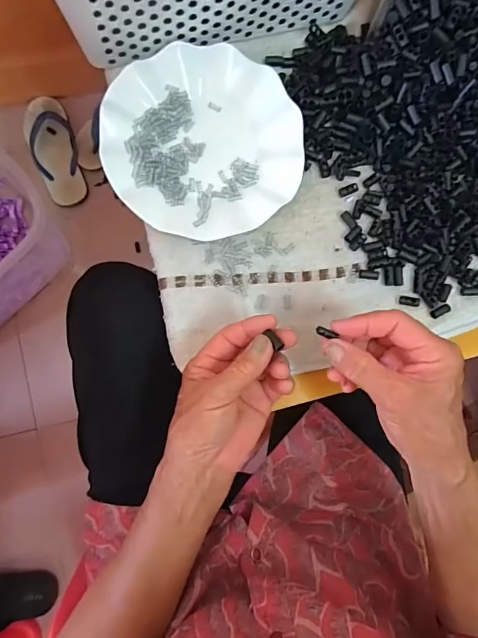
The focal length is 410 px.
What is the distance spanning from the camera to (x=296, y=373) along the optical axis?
15.40 inches

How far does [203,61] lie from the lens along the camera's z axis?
0.390 m

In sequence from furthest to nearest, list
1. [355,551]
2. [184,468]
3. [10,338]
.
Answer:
1. [10,338]
2. [355,551]
3. [184,468]

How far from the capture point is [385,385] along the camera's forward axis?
0.283 metres

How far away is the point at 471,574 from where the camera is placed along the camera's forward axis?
30.4cm

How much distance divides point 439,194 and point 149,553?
0.398m

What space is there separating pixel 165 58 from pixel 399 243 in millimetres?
284

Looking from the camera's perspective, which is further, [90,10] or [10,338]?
[10,338]

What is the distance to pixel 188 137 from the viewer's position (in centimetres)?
39.3

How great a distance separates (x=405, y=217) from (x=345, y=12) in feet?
0.700

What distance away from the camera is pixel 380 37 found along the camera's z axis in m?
0.370

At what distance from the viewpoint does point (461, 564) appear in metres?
0.308

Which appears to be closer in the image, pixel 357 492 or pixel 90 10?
pixel 90 10

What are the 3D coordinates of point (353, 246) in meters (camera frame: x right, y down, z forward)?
(0.113, -0.071, 0.402)

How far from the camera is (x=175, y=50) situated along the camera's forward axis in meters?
0.383

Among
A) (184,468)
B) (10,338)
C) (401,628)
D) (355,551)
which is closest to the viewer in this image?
(184,468)

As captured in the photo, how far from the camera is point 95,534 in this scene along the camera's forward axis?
40.8 centimetres

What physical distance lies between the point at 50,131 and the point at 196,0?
63.9 cm

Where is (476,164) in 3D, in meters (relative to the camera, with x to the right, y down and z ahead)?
(0.238, -0.155, 0.408)

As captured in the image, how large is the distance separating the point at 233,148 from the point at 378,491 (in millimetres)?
403

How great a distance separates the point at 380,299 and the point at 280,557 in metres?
0.259

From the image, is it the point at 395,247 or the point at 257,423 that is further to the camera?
the point at 395,247

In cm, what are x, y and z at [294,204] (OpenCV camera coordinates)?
(5.5, -11.3, 40.2)
